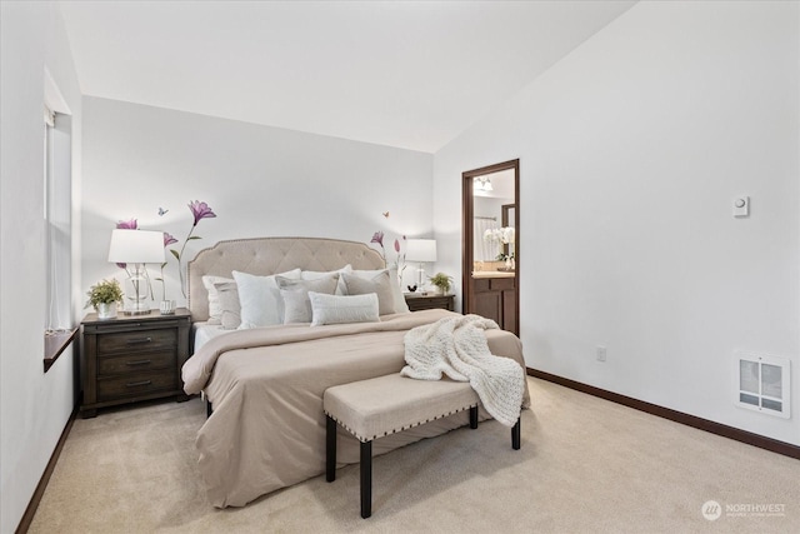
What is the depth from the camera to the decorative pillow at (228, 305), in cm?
342.4
